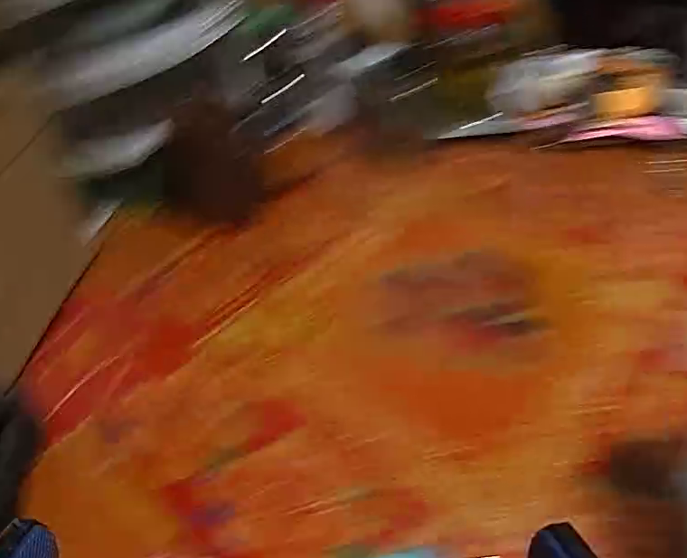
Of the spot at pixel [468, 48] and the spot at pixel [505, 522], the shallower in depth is the spot at pixel [505, 522].
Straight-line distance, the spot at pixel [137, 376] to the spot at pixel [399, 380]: 19.7 cm.
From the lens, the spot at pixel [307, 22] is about 59.4 cm away.
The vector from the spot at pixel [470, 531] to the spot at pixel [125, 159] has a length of 50.7 cm.
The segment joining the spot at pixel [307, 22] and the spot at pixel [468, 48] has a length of 18.3 cm.
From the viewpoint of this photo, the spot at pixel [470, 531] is 27.9 cm away.
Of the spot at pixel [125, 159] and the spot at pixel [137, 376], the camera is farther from the spot at pixel [125, 159].
